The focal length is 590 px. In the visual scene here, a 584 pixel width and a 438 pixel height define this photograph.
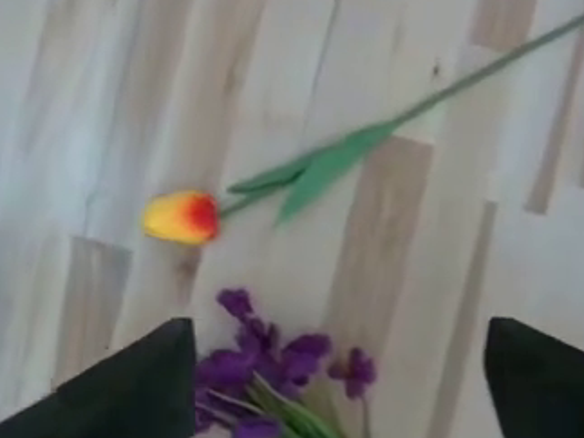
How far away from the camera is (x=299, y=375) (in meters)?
0.374

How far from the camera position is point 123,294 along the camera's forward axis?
38.0 centimetres

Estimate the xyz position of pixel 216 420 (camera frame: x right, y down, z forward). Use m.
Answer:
(-0.050, 0.132, 0.377)

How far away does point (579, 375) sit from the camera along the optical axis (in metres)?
0.080

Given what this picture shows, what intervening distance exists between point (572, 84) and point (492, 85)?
58mm

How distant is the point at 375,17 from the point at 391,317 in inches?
7.93

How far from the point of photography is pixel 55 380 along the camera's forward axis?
14.77 inches

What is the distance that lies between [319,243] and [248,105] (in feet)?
0.334

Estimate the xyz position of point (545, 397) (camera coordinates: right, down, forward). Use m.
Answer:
(0.037, 0.026, 0.085)

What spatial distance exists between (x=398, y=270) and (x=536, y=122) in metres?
0.140

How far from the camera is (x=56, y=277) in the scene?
0.376 meters

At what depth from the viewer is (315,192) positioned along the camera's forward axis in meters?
0.391

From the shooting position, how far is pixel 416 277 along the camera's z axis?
1.309ft

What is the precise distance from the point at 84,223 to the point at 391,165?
0.206m

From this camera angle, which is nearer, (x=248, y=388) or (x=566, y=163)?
(x=248, y=388)

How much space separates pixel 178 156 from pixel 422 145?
0.535 ft

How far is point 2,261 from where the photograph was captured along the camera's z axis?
37.2cm

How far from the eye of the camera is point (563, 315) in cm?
40.9

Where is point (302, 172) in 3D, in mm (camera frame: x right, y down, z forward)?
(7, -30, 386)
